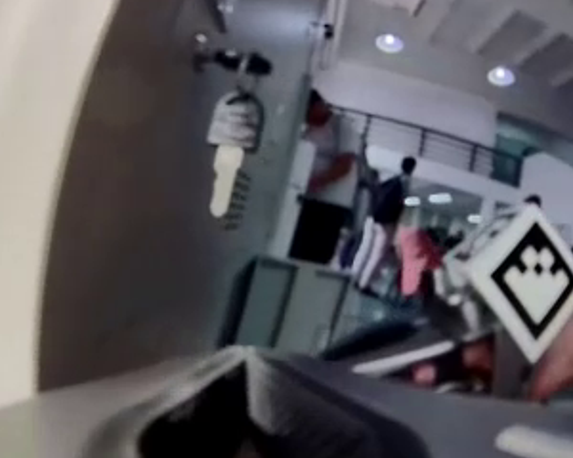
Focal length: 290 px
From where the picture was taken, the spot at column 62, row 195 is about 2.6 inches away.
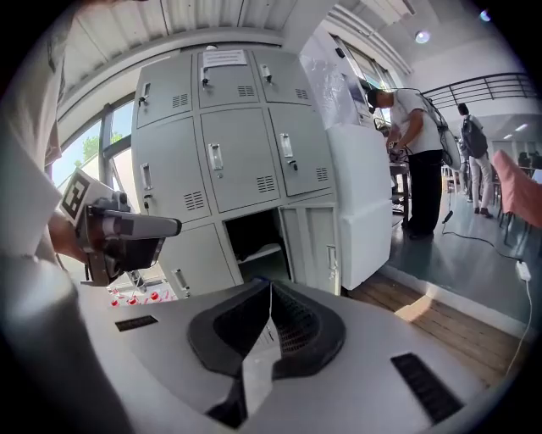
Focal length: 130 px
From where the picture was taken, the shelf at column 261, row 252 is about 24.4 inches away.
